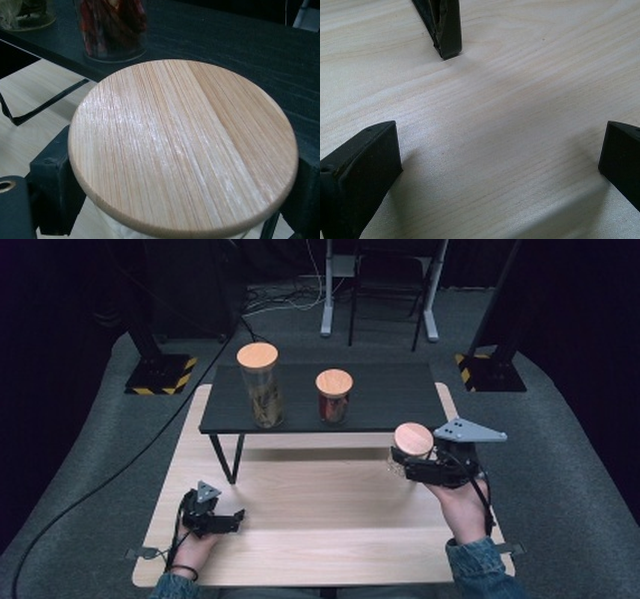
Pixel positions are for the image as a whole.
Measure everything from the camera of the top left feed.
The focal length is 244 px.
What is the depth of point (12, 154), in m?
0.415
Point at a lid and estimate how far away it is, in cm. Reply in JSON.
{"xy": [183, 147], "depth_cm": 6.7}
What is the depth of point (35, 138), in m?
0.442
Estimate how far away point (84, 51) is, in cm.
22.9
